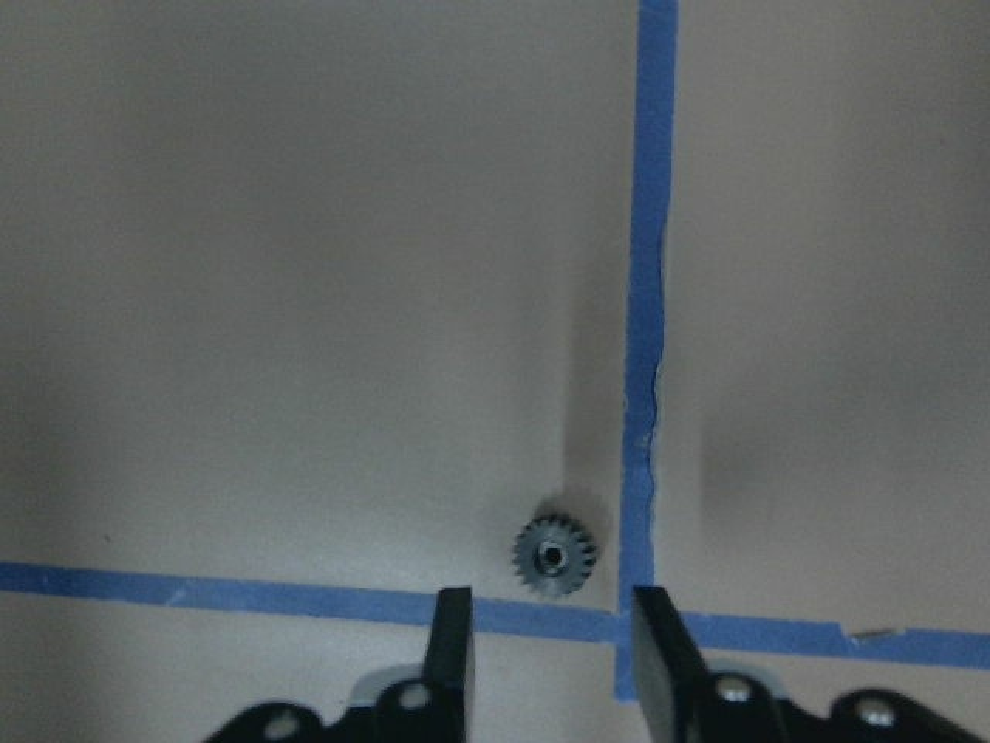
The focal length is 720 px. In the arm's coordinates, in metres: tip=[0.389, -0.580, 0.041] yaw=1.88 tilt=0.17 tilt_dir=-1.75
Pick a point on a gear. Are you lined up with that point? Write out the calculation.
Gear: pixel (554, 550)
Going straight down, the gripper lands at: (564, 576)
Gap right in the picture: about -0.002 m
Gap up in the picture: about 0.007 m
Picture right, in the arm's axes = (cos(yaw), sin(yaw)) = (cos(1.88), sin(1.88)) = (-0.304, 0.953)
Picture up, in the arm's axes = (-sin(yaw), cos(yaw)) = (-0.953, -0.304)
Move = gap right * picture right + gap up * picture up = -0.002 * (-0.304, 0.953) + 0.007 * (-0.953, -0.304) = (-0.006, -0.004) m
Target = tip + move = (0.389, -0.580) + (-0.006, -0.004) = (0.383, -0.584) m
Distance to move = sqrt((-0.006)^2 + (-0.004)^2) = 0.007 m
Lined up (within 0.02 m)? 0.007 < 0.02, so yes
